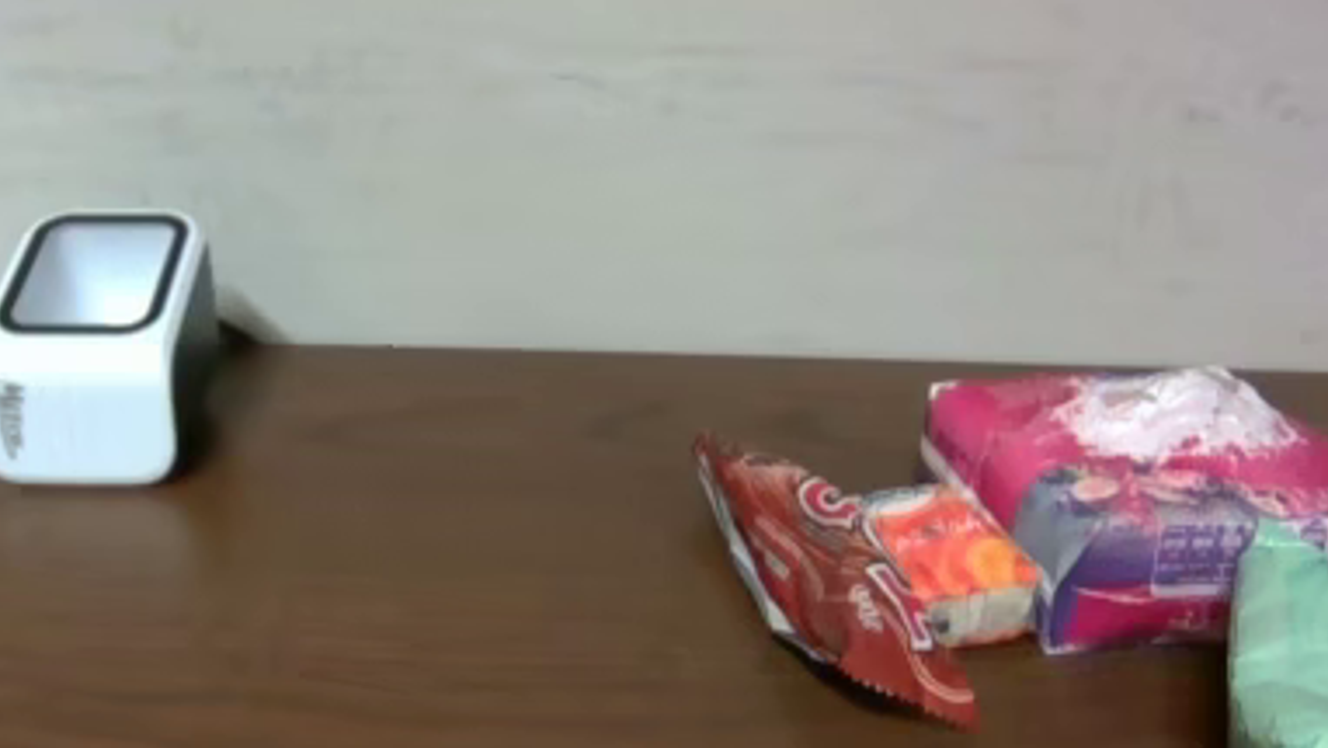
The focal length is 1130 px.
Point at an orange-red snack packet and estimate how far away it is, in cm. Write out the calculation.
Position in the image: (964, 565)
Opposite edges: (876, 491), (1021, 636)
Size in pixels = sqrt((1021 - 876)^2 + (636 - 491)^2) = 205 px
True size ≈ 7.3 cm
Depth = focal length * true size / size in pixels = 1130 * 7.3 / 205 = 40.2 cm
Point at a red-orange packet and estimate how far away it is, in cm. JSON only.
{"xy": [836, 596], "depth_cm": 36.8}
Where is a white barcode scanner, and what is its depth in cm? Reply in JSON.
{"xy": [92, 353], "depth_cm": 45.4}
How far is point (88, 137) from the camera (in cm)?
56.1
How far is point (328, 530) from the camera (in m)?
0.462
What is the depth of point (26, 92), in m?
0.552
